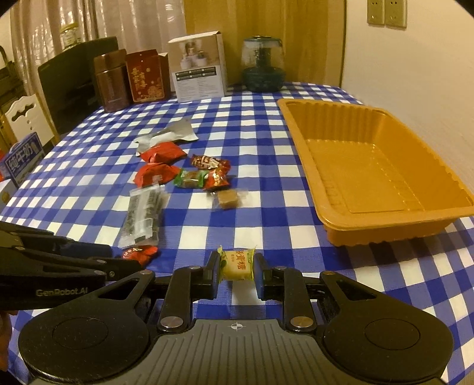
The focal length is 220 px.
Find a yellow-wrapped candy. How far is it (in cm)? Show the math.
Pixel: (236, 262)
Opposite edges: (234, 280), (236, 250)
Span in the image = √((236 − 234)² + (280 − 250)²) = 30 px
Actual span ≈ 2.0 cm
Depth = focal length × actual span ÷ span in the image = 220 × 2.0 ÷ 30 = 14.7 cm
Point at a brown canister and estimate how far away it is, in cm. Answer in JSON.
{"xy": [109, 66], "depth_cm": 47.6}
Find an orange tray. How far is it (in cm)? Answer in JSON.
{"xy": [379, 185], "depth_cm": 25.7}
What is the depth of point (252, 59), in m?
0.491
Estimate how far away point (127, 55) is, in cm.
46.7
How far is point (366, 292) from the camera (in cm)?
6.9
